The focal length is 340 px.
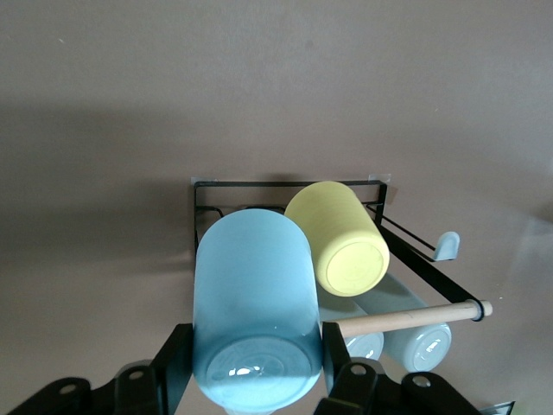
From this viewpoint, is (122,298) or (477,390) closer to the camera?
(122,298)

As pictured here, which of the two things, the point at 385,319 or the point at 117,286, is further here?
the point at 117,286

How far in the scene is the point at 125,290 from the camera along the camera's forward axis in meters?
0.375

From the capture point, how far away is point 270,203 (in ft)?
1.269

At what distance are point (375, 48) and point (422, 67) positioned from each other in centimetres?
6.6

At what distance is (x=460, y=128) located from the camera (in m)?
0.429

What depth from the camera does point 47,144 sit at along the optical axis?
30.2cm

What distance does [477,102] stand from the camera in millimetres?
423

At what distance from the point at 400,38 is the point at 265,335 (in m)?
0.362

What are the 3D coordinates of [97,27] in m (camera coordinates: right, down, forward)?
(-0.155, -0.157, 0.282)

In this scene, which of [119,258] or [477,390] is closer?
[119,258]

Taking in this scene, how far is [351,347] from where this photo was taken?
0.284 metres

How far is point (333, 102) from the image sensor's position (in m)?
0.368

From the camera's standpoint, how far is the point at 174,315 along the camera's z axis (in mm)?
404

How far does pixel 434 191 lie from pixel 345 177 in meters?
0.140

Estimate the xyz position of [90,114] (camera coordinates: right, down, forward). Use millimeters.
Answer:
(-173, -88, 304)

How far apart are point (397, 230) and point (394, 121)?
148mm
